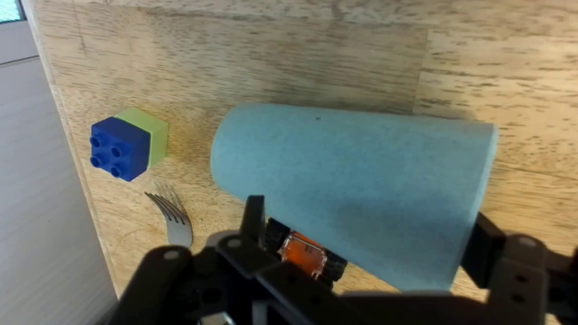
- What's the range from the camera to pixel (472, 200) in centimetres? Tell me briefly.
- Close to 12.5 centimeters.
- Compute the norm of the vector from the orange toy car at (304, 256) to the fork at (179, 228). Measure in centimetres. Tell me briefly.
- My estimate is 13.4 centimeters.
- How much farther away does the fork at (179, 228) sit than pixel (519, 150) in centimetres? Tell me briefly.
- Around 11.4 centimeters deeper.
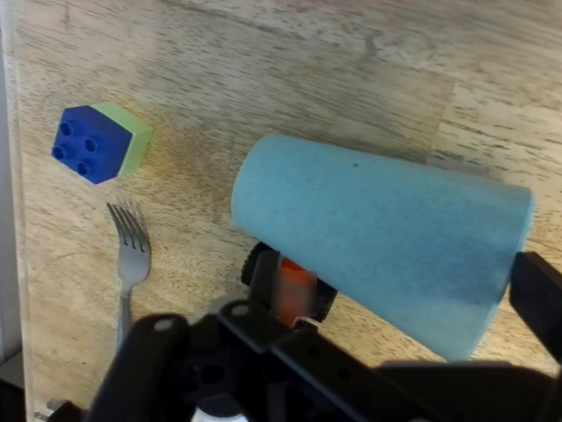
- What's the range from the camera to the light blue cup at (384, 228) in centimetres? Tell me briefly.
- Close to 16.9 centimeters.
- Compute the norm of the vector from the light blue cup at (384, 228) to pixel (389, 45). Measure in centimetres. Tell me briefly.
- My estimate is 10.1 centimeters.
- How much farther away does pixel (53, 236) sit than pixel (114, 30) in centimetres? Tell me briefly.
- Around 7.8 centimeters deeper.
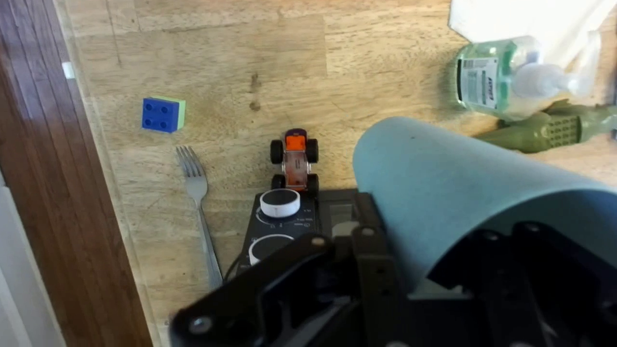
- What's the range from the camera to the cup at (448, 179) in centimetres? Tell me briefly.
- Close to 12.4 centimeters.
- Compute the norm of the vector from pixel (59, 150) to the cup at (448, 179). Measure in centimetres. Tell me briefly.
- My estimate is 158.4 centimeters.
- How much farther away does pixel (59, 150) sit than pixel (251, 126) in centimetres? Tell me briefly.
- Around 92.9 centimeters deeper.
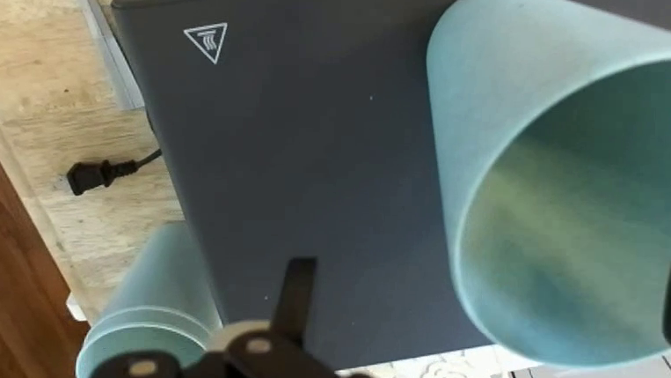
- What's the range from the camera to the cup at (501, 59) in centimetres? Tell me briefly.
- Close to 16.2 centimeters.
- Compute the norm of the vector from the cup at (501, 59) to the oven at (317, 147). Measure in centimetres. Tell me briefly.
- My estimate is 12.9 centimeters.
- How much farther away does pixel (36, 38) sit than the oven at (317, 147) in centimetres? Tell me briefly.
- Around 17.1 centimeters deeper.
